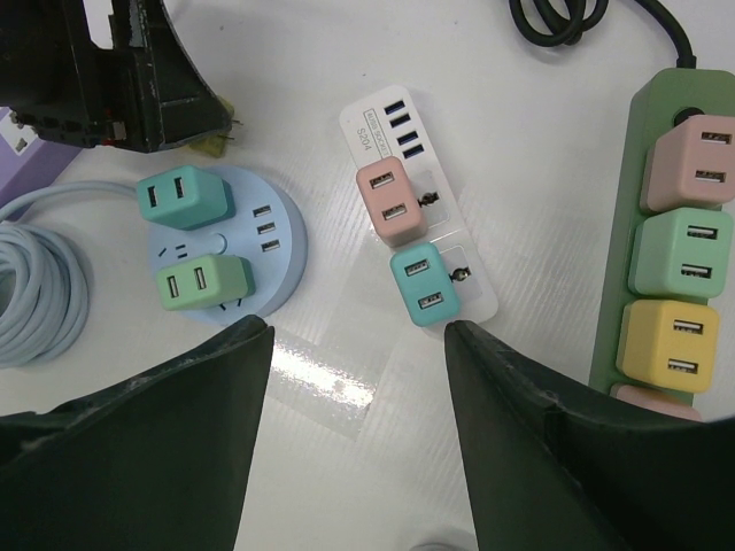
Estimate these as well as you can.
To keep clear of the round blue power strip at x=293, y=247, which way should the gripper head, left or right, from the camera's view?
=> right
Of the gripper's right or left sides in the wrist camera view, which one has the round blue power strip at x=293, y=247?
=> left
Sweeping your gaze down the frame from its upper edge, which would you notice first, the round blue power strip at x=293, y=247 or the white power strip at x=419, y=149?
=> the white power strip
